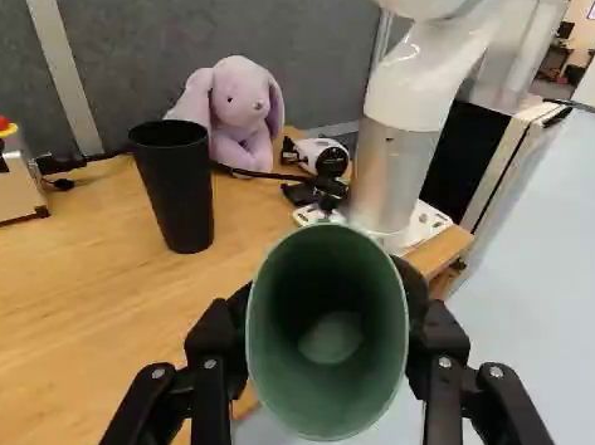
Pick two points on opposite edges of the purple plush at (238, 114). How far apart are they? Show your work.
Actual size ~ 20.9 cm
Opposite edges: (187, 82), (277, 139)
Apparent size = sqrt((277 - 187)**2 + (139 - 82)**2) = 107 px
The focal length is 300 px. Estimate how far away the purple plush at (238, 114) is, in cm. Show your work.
Distance from the camera = focal length * actual size / apparent size = 300 * 20.9 / 107 = 58.6 cm
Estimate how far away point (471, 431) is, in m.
0.948
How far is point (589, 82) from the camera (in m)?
5.085
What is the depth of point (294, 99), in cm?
90.4
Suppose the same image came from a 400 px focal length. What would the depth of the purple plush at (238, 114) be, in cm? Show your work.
Distance from the camera = focal length * actual size / apparent size = 400 * 20.9 / 107 = 78.1 cm
